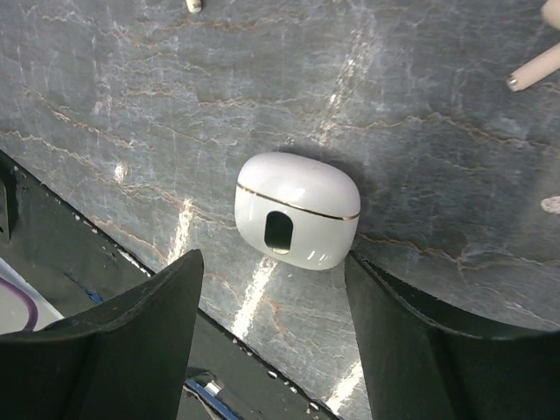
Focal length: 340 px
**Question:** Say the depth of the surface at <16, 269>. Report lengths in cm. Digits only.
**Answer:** 32.0

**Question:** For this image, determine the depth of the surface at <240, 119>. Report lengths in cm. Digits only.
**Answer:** 15.7

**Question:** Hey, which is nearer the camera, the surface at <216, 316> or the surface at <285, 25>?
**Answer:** surface at <285, 25>

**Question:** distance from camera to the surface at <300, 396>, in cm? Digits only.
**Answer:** 19.5

